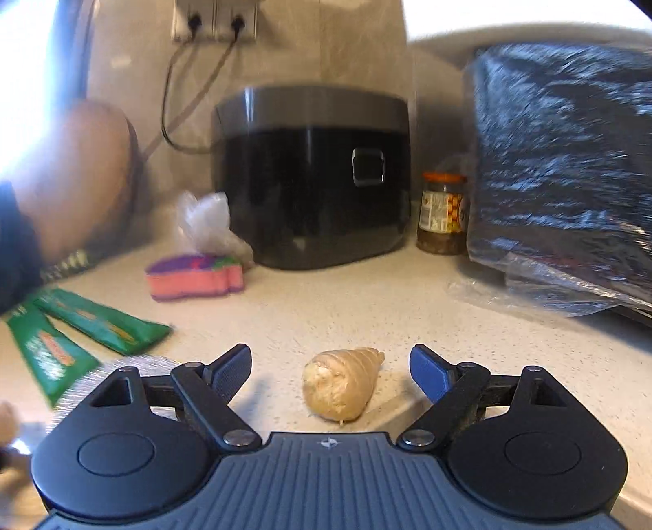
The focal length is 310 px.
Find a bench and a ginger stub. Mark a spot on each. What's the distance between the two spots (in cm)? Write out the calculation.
Bench: at (326, 301), depth ≈ 28.5 cm
Ginger stub: at (342, 383), depth ≈ 13.8 cm
Offset across the image ≈ 2.9 cm
Depth offset = 28.5 - 13.8 = 14.7 cm
Distance = √(offset across the image² + depth offset²) = √(2.9² + 14.7²) = 15.0 cm
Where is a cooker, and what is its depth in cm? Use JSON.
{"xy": [309, 175], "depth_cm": 32.2}
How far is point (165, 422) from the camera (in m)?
0.056
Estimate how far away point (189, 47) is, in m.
0.472
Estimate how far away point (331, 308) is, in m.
0.272
